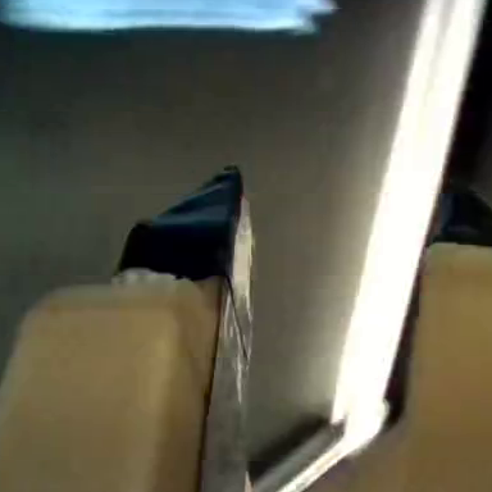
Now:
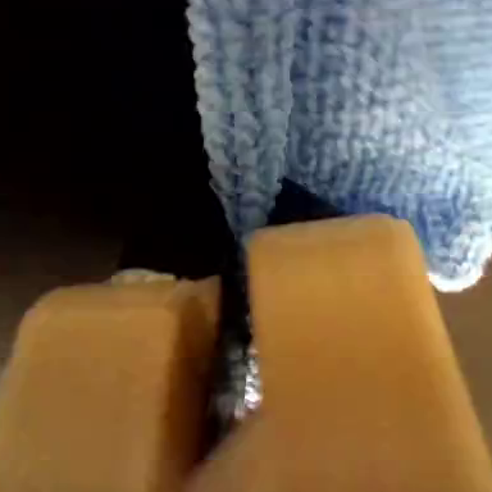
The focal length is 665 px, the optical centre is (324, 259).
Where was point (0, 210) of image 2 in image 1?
out of view
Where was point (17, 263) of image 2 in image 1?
out of view
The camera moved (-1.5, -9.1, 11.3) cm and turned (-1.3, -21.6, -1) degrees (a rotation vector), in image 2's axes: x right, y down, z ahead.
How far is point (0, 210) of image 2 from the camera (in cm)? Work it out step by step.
Same point in image 1: out of view, so can't triangulate
Depth ≈ 14.5 cm
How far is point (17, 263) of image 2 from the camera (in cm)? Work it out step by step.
Same point in image 1: out of view, so can't triangulate
Depth ≈ 15.3 cm
